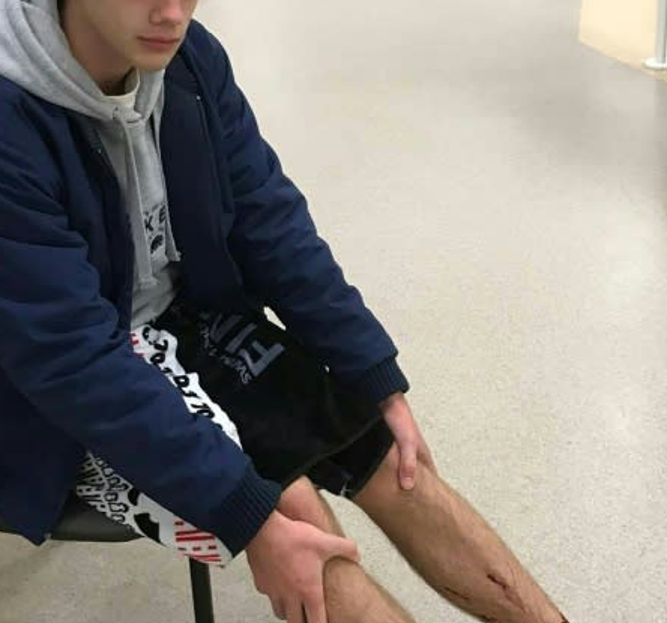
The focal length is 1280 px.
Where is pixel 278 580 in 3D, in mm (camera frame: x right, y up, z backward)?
(-54, -264, -1247)

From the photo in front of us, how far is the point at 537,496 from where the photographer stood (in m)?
1.98

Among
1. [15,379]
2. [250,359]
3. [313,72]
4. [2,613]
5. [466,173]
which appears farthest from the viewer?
[313,72]

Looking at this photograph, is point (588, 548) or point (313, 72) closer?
point (588, 548)

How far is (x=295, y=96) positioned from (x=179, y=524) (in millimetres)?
2831

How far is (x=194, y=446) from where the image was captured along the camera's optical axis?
1228 mm

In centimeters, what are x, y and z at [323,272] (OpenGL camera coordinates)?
(-1, 5, -153)

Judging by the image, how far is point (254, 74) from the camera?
167 inches

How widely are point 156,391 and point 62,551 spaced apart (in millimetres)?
786

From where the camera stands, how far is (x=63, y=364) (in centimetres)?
122

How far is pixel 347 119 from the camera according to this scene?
377 cm

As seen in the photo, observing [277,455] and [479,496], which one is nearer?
[277,455]

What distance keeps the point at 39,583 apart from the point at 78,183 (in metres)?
0.80

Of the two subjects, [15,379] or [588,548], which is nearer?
[15,379]

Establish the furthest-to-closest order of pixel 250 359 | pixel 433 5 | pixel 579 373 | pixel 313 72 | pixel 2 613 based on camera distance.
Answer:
pixel 433 5 > pixel 313 72 > pixel 579 373 > pixel 2 613 > pixel 250 359

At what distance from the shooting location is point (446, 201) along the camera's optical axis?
10.3 feet

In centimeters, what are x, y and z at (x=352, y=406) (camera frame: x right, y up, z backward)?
(2, -11, -145)

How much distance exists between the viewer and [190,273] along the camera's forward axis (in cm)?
147

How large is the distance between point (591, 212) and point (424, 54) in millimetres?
1528

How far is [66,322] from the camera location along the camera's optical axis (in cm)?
122

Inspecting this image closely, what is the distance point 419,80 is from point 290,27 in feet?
2.85

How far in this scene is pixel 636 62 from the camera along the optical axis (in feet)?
13.4

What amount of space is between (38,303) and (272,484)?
285 millimetres
